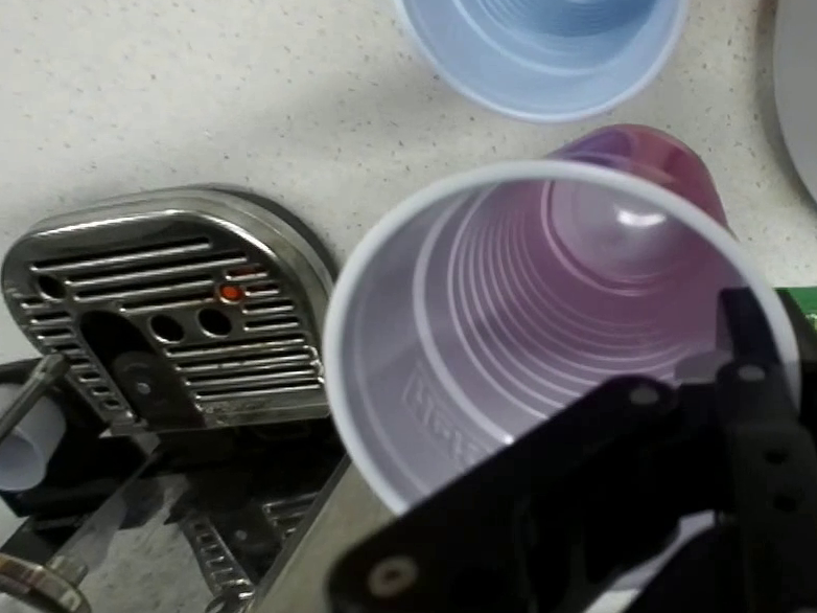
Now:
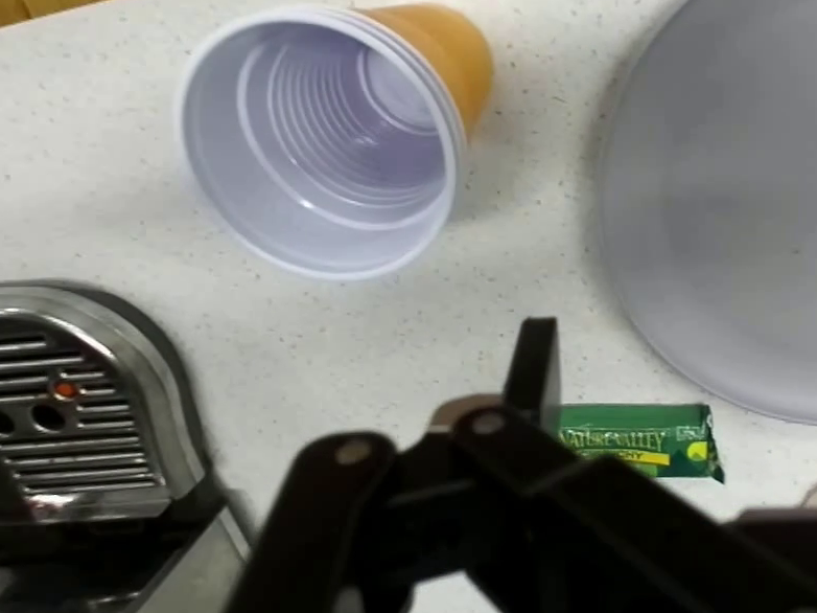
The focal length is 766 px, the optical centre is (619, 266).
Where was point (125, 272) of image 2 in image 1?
[274, 172]
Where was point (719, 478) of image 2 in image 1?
out of view
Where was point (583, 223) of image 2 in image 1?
[754, 86]
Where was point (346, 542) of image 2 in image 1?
on the gripper
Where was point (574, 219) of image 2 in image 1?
[744, 82]
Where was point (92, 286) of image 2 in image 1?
[242, 188]
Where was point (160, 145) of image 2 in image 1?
[304, 31]
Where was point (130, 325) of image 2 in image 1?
[286, 225]
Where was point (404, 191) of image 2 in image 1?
[591, 39]
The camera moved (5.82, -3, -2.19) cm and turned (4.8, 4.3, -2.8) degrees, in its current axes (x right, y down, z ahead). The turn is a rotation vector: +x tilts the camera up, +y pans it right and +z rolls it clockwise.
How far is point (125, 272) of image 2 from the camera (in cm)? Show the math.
In image 1: (274, 172)
Lens distortion: small
With the camera's turn undone = (274, 172) rotated by (-4.8, -4.3, 2.8) degrees = (209, 216)
Parallax in x = 209 - 125 = 84 px
Pixels from centre = 209 - 619 = -410 px
Depth = (focal length * move right - pixels from centre * move ahead) / parallax = (766 * 5.82 - (-410) * (-2.19)) / 84 = (4458.12 - 897.9) / 84 = 3560.22 / 84 = 42.4 cm
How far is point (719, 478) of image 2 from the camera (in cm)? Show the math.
In image 1: out of view, so can't triangulate
Estimated depth ≈ 45.9 cm
